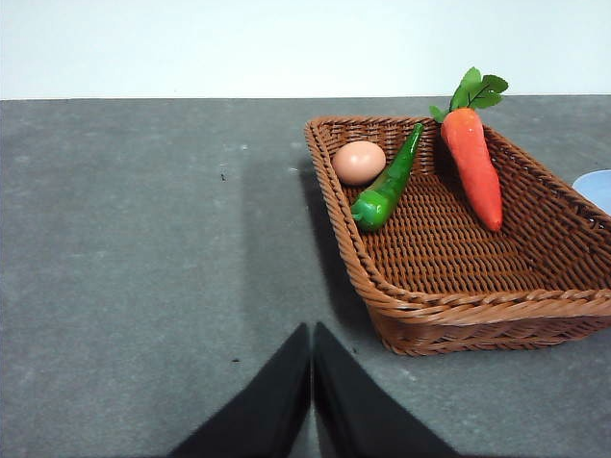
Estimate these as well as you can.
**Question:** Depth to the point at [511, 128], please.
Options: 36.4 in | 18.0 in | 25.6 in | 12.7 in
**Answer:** 25.6 in

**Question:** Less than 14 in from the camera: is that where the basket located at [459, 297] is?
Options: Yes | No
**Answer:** Yes

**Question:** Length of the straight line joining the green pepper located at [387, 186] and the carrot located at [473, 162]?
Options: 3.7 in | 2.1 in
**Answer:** 3.7 in

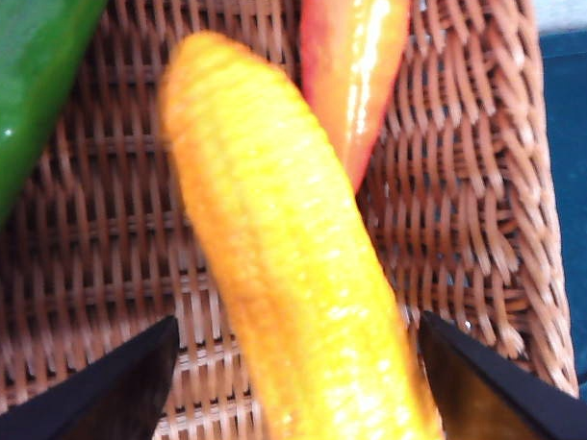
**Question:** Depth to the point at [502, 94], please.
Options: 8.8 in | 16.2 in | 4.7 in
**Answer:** 4.7 in

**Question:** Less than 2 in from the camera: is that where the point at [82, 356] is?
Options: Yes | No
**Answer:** No

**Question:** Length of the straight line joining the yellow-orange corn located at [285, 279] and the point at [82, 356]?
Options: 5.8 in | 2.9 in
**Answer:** 2.9 in

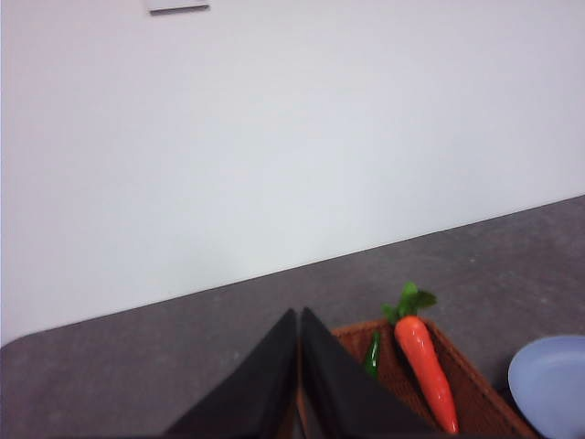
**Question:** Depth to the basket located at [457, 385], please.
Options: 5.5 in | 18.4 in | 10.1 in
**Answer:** 18.4 in

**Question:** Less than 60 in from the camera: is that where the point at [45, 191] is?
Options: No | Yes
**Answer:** Yes

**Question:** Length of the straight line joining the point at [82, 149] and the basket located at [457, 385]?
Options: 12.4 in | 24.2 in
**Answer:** 24.2 in

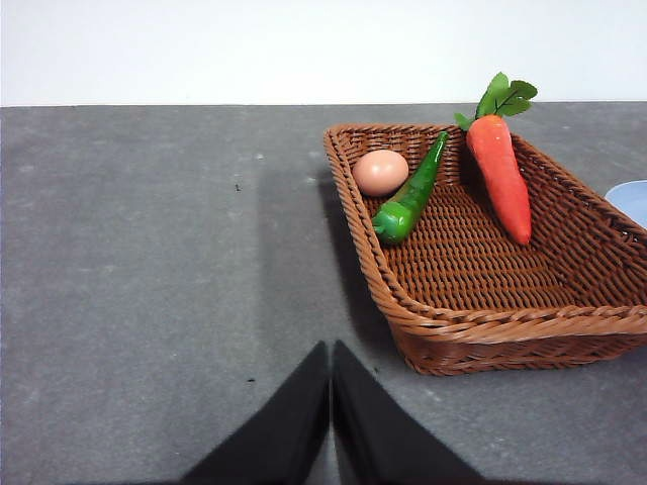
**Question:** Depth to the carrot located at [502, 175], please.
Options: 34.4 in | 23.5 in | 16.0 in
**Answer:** 16.0 in

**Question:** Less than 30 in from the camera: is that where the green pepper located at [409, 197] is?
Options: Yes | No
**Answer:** Yes

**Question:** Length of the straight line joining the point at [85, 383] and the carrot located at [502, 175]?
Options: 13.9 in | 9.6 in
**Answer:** 13.9 in

